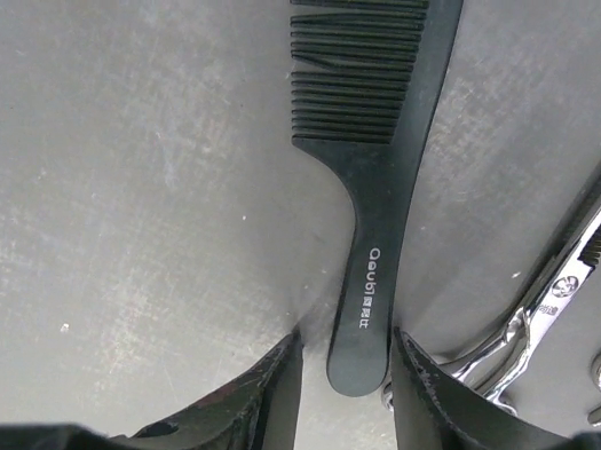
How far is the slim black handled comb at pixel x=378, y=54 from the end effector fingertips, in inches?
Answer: 3.4 in
